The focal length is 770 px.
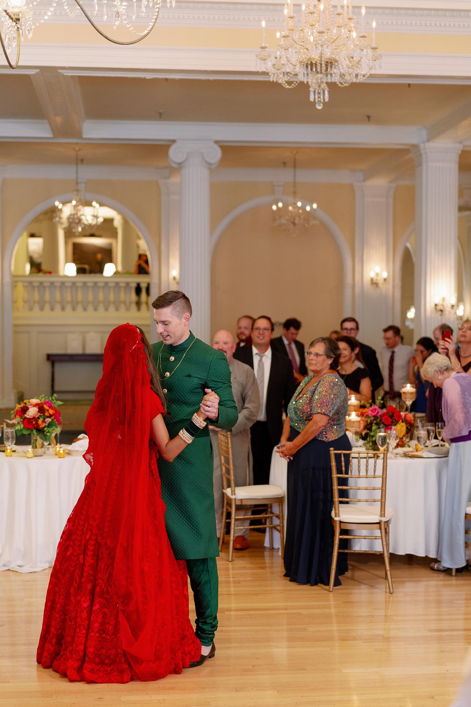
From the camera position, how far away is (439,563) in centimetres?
588

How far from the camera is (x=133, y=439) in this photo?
3.67 metres

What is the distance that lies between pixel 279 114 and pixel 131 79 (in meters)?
2.07

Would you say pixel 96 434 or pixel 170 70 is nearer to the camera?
pixel 96 434

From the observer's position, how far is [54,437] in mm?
6191

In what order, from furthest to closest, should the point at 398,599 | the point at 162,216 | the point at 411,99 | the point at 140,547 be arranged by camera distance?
the point at 162,216, the point at 411,99, the point at 398,599, the point at 140,547

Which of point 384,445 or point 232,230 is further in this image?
point 232,230

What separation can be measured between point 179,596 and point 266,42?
5712 millimetres

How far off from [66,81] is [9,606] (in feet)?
17.3

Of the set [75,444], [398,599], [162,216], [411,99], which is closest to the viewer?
[398,599]

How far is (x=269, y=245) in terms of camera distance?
536 inches

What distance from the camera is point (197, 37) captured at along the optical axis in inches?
298

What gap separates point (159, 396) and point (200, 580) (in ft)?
3.13

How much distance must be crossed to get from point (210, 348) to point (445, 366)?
2.47 m

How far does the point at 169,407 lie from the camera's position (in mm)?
3875

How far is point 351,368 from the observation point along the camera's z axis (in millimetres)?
7621

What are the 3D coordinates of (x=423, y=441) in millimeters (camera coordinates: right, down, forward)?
(1513, 711, 6199)

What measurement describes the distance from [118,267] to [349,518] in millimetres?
14407

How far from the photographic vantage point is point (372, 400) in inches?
288

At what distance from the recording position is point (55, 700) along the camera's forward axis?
3.54m

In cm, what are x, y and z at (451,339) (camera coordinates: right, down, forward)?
(180, -12, 643)

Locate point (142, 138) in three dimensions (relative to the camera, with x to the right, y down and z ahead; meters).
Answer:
(-1.19, -2.74, 9.83)

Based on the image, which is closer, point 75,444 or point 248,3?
point 75,444
